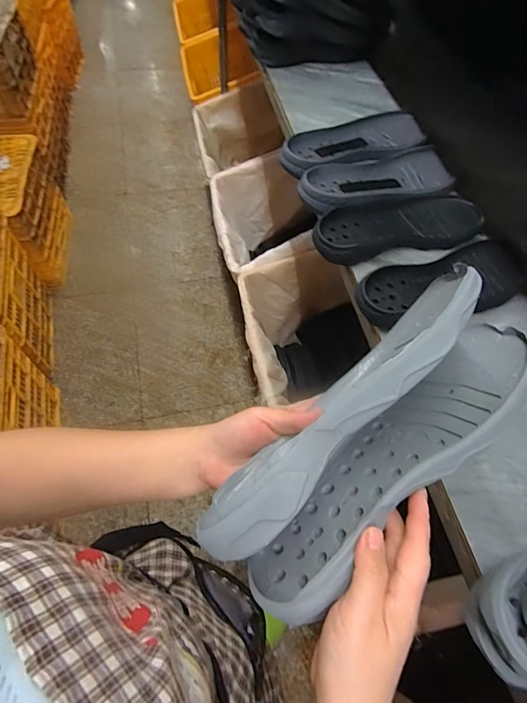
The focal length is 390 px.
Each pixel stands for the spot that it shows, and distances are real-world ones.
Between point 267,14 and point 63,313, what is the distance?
130.5 cm

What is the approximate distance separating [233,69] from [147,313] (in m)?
1.108

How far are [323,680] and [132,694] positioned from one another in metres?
0.109

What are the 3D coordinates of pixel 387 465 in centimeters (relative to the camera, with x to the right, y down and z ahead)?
(9.7, 8.9, 30.7)

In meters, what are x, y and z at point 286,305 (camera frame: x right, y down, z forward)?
(0.075, -0.149, 1.272)

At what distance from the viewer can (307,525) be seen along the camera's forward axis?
0.307m

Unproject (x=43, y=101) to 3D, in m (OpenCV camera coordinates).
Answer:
(-1.057, -1.199, 1.894)

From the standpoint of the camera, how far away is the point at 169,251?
1879 millimetres

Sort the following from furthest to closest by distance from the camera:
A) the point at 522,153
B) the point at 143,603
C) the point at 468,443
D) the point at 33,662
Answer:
the point at 522,153 > the point at 143,603 > the point at 468,443 > the point at 33,662

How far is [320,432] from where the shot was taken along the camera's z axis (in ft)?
0.875

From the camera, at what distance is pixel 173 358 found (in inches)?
61.54

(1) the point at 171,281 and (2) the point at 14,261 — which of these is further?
(1) the point at 171,281

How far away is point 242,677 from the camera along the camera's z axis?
0.400 metres

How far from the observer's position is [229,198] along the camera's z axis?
59.24 inches

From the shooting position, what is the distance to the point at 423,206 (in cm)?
64.5

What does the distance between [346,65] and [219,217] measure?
1.944 feet

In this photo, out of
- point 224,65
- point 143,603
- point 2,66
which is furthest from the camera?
point 224,65

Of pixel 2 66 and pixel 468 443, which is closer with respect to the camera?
pixel 468 443

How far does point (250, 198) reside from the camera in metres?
1.500

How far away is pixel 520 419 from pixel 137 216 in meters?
1.905

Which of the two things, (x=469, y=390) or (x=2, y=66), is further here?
(x=2, y=66)

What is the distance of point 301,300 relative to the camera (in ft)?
4.571

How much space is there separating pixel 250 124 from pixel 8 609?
1813 millimetres
